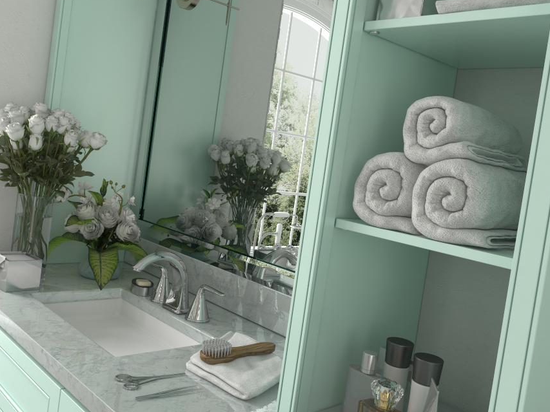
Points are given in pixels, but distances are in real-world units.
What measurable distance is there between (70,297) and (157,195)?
23.7 inches

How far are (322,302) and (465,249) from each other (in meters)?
0.34

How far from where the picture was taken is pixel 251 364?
1483 mm

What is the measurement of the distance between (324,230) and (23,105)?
1570mm

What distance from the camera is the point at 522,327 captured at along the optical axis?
2.91 feet

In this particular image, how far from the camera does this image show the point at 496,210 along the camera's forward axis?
103cm

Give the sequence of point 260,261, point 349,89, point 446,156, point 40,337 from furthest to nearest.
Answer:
point 260,261 > point 40,337 > point 349,89 > point 446,156

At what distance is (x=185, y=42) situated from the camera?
2.33 metres

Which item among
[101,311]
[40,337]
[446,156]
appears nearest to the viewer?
[446,156]

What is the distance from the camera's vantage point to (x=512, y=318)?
0.90 meters

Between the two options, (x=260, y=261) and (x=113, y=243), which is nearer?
(x=260, y=261)

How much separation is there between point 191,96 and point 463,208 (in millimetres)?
1496

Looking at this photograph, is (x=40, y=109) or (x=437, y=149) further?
(x=40, y=109)

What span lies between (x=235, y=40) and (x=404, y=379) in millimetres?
1379

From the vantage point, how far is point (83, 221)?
6.87 ft

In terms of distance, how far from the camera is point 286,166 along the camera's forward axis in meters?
1.88

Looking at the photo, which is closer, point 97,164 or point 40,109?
point 40,109

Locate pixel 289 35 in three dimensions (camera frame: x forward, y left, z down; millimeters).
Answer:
(1893, -50, -573)

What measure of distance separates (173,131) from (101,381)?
1.27 m

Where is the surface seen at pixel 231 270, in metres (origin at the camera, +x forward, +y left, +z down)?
(2.03, 0.15, 0.23)

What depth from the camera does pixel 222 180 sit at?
2.12 metres

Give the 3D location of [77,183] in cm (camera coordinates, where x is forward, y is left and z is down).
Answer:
(237, 83, -10)

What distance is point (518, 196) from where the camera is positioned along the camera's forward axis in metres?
1.09
